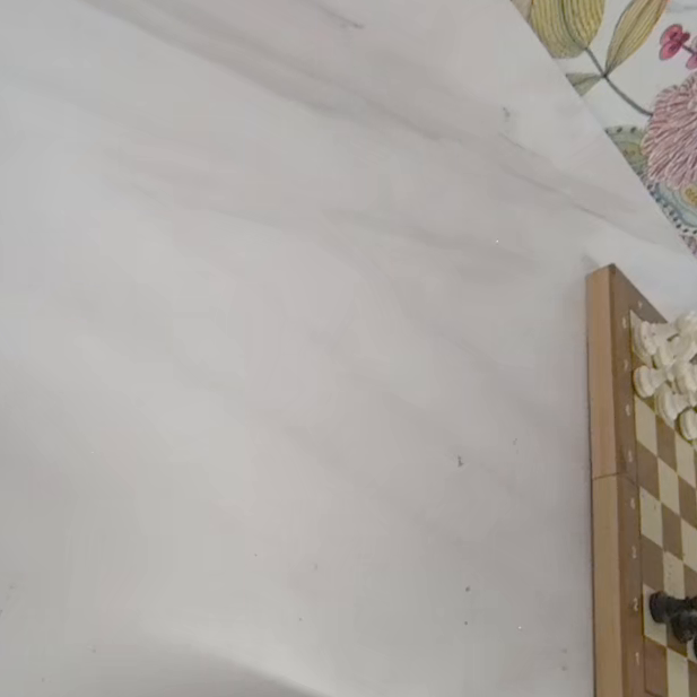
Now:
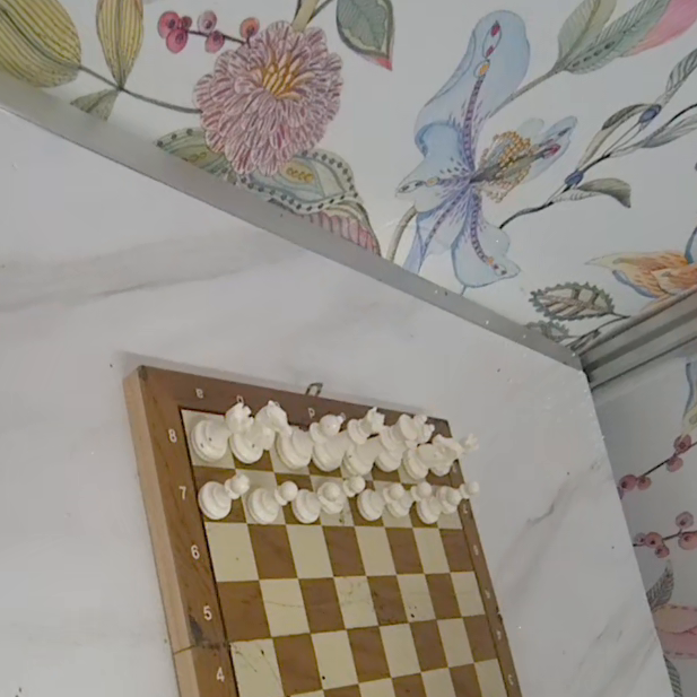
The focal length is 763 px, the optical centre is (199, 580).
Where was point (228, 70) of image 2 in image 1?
[692, 88]
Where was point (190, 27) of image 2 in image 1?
[685, 42]
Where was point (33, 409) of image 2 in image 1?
[542, 261]
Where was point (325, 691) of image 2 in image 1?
[684, 564]
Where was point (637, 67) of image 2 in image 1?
out of view
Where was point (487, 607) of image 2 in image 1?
out of view
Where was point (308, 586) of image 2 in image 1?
[682, 484]
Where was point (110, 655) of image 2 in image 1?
[560, 454]
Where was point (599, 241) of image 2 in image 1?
out of view
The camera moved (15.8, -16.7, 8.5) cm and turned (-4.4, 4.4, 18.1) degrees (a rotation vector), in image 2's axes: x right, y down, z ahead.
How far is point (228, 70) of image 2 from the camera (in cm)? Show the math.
In image 1: (692, 88)
Lens distortion: small, but non-square pixels can throw off triangulation
Depth ~ 41.5 cm
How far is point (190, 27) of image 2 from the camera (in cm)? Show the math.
In image 1: (685, 42)
Lens distortion: small, but non-square pixels can throw off triangulation
Depth ~ 38.8 cm
